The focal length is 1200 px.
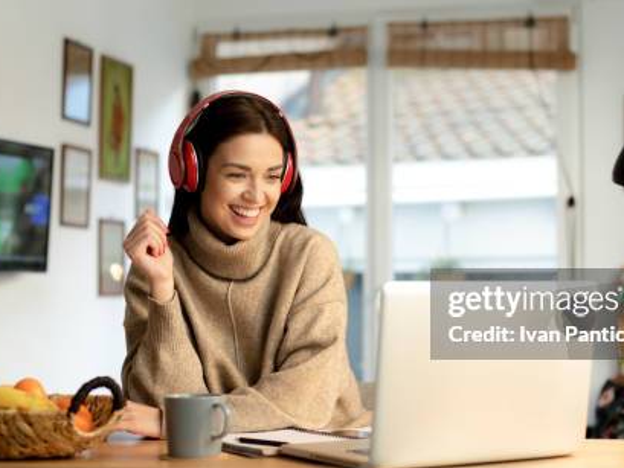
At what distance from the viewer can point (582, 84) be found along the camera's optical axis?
578cm

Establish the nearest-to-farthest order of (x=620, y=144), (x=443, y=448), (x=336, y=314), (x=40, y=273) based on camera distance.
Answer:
1. (x=443, y=448)
2. (x=336, y=314)
3. (x=40, y=273)
4. (x=620, y=144)

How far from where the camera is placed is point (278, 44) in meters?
6.19

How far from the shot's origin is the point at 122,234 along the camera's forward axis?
550 cm

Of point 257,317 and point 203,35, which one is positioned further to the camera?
point 203,35

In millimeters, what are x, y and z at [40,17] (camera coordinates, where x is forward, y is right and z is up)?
(4763, -1070, 854)

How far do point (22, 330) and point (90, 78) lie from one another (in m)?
1.16

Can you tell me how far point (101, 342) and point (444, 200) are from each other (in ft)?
5.97

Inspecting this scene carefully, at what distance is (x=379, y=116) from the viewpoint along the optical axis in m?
6.06

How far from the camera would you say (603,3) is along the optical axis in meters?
5.74

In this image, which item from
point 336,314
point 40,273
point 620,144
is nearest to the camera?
point 336,314

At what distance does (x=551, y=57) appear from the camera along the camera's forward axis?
577 centimetres

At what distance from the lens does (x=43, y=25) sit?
4.78 m

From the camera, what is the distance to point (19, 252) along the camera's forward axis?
446cm

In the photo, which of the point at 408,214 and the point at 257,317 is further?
the point at 408,214

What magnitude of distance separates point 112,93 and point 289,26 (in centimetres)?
123

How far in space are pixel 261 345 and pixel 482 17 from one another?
13.6ft

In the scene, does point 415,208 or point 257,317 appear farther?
point 415,208

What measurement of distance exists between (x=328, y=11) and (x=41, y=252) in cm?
224

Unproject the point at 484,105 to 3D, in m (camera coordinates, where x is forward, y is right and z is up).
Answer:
(5.92, 0.85, 0.63)

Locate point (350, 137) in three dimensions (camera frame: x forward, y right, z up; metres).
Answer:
(6.11, 0.19, 0.49)

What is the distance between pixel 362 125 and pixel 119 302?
155cm

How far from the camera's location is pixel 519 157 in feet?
19.3
